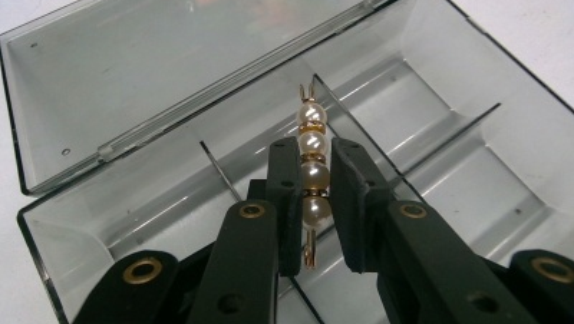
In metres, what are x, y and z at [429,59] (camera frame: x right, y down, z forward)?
(0.072, -0.052, 0.156)

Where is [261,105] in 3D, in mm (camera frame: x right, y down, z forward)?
(-12, -27, 148)

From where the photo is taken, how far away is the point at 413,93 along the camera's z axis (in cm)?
16.4

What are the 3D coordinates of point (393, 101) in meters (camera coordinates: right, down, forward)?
(0.056, -0.032, 0.163)

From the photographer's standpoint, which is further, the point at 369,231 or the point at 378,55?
the point at 378,55

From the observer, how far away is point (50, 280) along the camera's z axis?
0.093m

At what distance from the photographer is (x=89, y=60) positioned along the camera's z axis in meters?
0.171

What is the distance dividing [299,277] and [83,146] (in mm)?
121

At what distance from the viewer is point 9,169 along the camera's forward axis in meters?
0.152

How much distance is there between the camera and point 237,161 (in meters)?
0.151

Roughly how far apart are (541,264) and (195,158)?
12.9 cm

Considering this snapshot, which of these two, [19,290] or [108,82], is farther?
[108,82]

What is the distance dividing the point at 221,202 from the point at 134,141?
4.9 centimetres

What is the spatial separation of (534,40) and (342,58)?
121mm

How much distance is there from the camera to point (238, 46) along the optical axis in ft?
0.569

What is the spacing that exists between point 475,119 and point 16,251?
0.706 feet

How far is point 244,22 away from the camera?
0.589 feet

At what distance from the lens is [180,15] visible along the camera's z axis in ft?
0.595

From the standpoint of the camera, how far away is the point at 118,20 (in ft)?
0.591

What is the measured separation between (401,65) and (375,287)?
11.7 centimetres

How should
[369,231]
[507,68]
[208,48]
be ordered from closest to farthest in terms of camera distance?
[369,231]
[507,68]
[208,48]

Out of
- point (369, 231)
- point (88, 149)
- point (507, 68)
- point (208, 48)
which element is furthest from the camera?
point (208, 48)

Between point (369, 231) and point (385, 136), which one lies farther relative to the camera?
point (385, 136)
